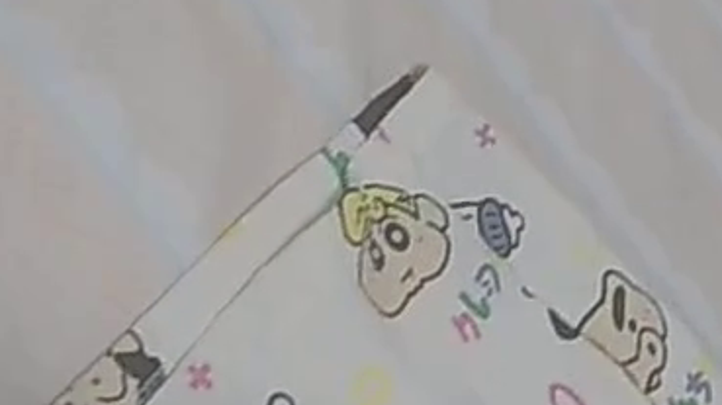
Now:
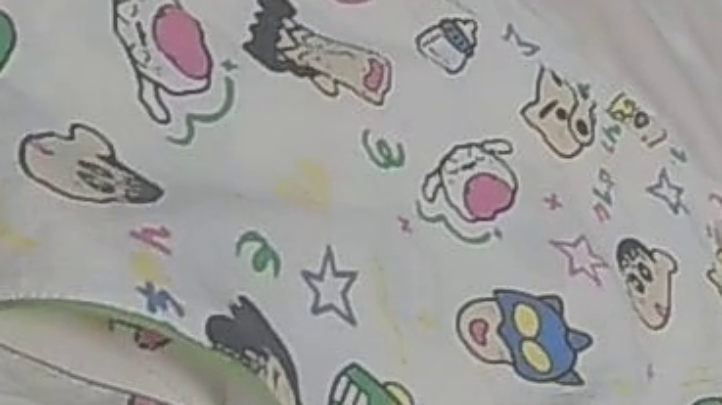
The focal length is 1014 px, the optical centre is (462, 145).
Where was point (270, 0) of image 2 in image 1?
out of view
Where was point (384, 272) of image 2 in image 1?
out of view
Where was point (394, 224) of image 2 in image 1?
out of view
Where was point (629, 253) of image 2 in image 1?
out of view
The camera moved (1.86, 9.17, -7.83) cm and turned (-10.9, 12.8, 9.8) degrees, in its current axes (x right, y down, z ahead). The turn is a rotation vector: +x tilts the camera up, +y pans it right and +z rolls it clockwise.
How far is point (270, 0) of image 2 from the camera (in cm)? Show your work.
Same point in image 1: out of view, so can't triangulate
Depth ~ 37.2 cm
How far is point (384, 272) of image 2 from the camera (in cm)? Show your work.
Same point in image 1: out of view, so can't triangulate
Depth ~ 34.6 cm
